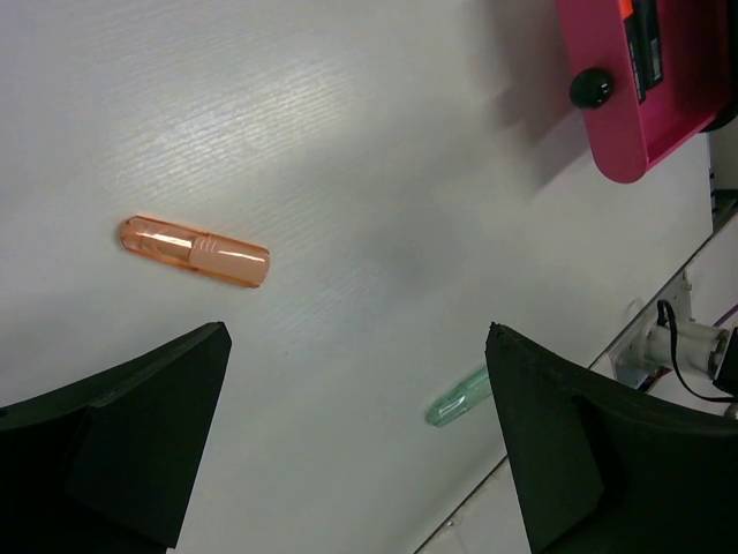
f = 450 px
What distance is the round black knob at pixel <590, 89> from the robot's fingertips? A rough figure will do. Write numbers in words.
thirty centimetres
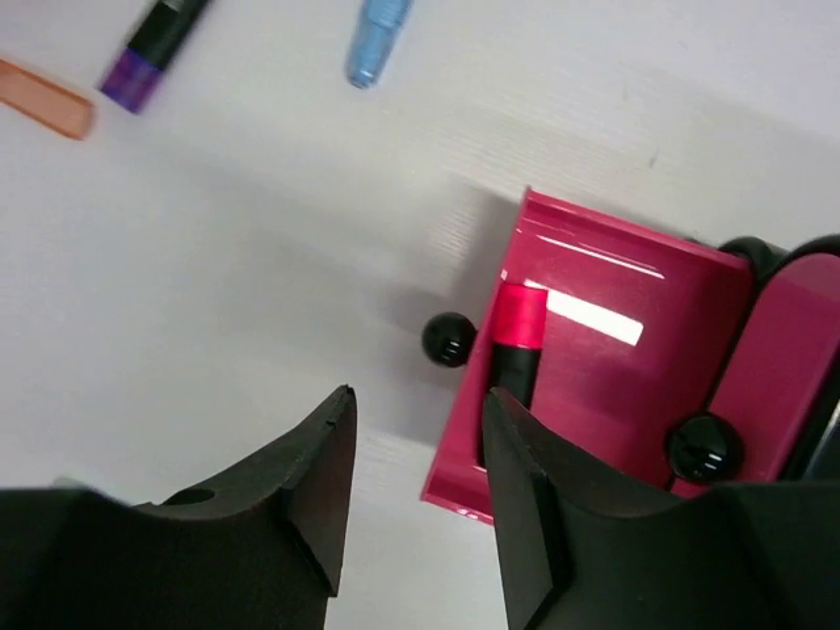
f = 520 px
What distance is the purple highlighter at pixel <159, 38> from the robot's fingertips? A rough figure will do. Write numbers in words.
thirty centimetres
